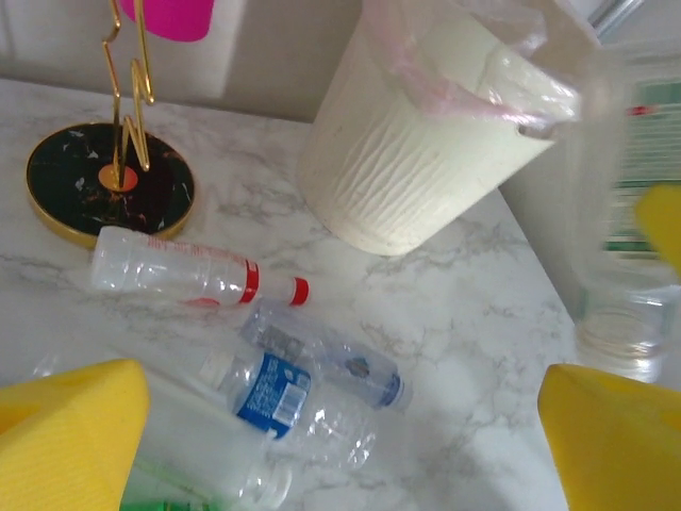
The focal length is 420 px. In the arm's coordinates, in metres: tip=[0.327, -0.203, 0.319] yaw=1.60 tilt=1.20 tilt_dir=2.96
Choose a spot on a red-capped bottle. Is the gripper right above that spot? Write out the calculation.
Red-capped bottle: at (181, 272)
Spot straight below the gripper: (167, 496)
Error right in the picture ≈ -0.031 m (as if seen from straight overhead; perspective puts the point's pixel right of the landing spot)
Error up in the picture ≈ 0.168 m
Picture right, in the arm's axes = (cos(yaw), sin(yaw)) = (cos(1.60), sin(1.60)) = (-0.029, 1.000)
Picture up, in the arm's axes = (-sin(yaw), cos(yaw)) = (-1.000, -0.029)
Move = error right × picture right + error up × picture up = -0.031 × (-0.029, 1.000) + 0.168 × (-1.000, -0.029) = (-0.167, -0.036) m
New position = tip + move = (0.327, -0.203) + (-0.167, -0.036) = (0.160, -0.239) m
Length of the move = √((-0.167)² + (-0.036)²) = 0.171 m
Lined up (within 0.02 m)? 0.171 ≥ 0.02, so no
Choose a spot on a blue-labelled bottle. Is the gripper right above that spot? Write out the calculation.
Blue-labelled bottle: at (279, 394)
Spot straight below the gripper: (167, 496)
Error right in the picture ≈ 0.066 m
Error up in the picture ≈ 0.075 m
Picture right, in the arm's axes = (cos(yaw), sin(yaw)) = (cos(1.60), sin(1.60)) = (-0.029, 1.000)
Picture up, in the arm's axes = (-sin(yaw), cos(yaw)) = (-1.000, -0.029)
Move = error right × picture right + error up × picture up = 0.066 × (-0.029, 1.000) + 0.075 × (-1.000, -0.029) = (-0.077, 0.064) m
New position = tip + move = (0.327, -0.203) + (-0.077, 0.064) = (0.250, -0.139) m
Length of the move = √((-0.077)² + 0.064²) = 0.100 m
Lined up (within 0.02 m)? 0.100 ≥ 0.02, so no
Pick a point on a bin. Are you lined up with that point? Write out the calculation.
Bin: at (404, 160)
Spot straight below the gripper: (167, 496)
Error right in the picture ≈ 0.132 m
Error up in the picture ≈ 0.277 m
Picture right, in the arm's axes = (cos(yaw), sin(yaw)) = (cos(1.60), sin(1.60)) = (-0.029, 1.000)
Picture up, in the arm's axes = (-sin(yaw), cos(yaw)) = (-1.000, -0.029)
Move = error right × picture right + error up × picture up = 0.132 × (-0.029, 1.000) + 0.277 × (-1.000, -0.029) = (-0.281, 0.124) m
New position = tip + move = (0.327, -0.203) + (-0.281, 0.124) = (0.046, -0.079) m
Length of the move = √((-0.281)² + 0.124²) = 0.307 m
Lined up (within 0.02 m)? 0.307 ≥ 0.02, so no
